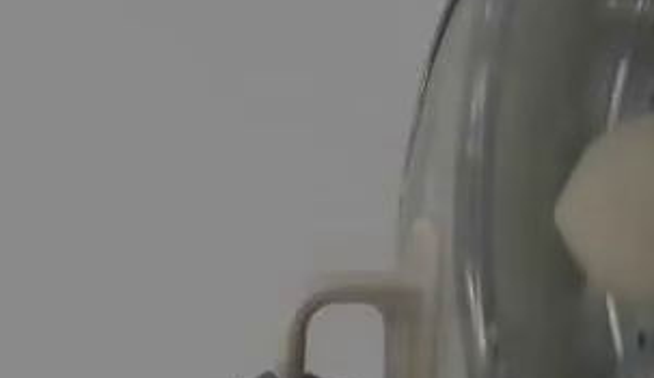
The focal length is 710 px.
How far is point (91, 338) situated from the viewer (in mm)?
470

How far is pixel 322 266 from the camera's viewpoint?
496mm

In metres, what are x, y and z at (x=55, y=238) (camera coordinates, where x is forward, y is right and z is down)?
(0.466, -0.186, 0.034)

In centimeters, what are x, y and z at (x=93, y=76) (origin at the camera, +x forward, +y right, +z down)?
(47.0, -15.8, -7.6)

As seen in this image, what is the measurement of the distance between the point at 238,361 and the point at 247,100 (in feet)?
0.591

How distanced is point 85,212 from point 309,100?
0.563ft

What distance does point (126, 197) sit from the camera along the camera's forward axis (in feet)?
1.552

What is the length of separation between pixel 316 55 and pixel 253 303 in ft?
0.577

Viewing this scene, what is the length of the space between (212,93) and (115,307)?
0.161 m

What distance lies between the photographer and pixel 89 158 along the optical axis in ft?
1.539

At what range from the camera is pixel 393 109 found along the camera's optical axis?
0.505m

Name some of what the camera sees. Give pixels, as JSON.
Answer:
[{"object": "glass lid", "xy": [503, 147]}]

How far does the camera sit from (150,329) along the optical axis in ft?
1.560

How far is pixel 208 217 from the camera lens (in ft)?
1.583

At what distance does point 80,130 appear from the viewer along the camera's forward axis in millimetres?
468
